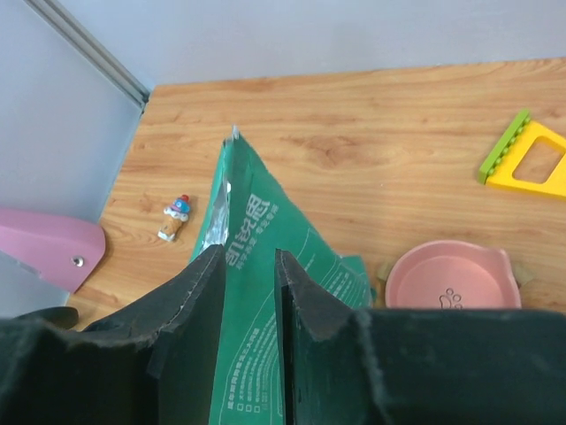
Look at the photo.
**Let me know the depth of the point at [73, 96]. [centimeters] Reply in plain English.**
The camera's distance to the point at [73, 96] comes out to 69.8 centimeters.

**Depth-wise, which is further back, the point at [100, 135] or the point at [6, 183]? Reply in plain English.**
Of the point at [100, 135] and the point at [6, 183], the one with the larger depth is the point at [100, 135].

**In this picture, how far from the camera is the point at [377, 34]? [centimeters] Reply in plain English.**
The point at [377, 34] lies at roughly 55.0 centimeters from the camera.

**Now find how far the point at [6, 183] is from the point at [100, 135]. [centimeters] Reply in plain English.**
Taking depth into account, the point at [100, 135] and the point at [6, 183] are 20.8 centimeters apart.

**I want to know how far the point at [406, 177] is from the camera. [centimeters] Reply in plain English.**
The point at [406, 177] appears at a camera distance of 52.5 centimeters.

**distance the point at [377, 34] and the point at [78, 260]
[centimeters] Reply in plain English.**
The distance separating the point at [377, 34] and the point at [78, 260] is roughly 59.6 centimeters.

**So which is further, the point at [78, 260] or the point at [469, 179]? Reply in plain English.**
As for the point at [78, 260] and the point at [469, 179], the farther away is the point at [78, 260].

